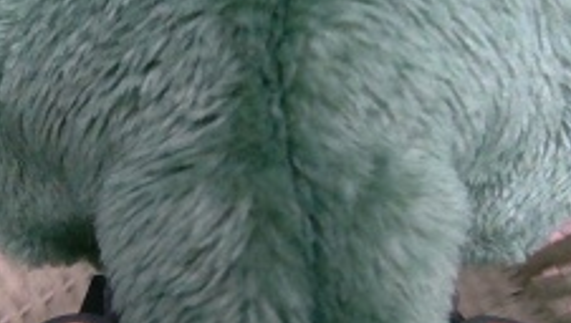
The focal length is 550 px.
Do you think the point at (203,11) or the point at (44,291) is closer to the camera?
the point at (203,11)
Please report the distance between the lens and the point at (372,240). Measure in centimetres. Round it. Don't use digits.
six centimetres
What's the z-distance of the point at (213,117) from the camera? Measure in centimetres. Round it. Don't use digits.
seven centimetres
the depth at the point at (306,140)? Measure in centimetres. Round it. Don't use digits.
seven centimetres
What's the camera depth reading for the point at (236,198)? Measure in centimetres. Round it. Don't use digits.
six centimetres
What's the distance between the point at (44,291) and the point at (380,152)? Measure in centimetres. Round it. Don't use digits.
twenty centimetres
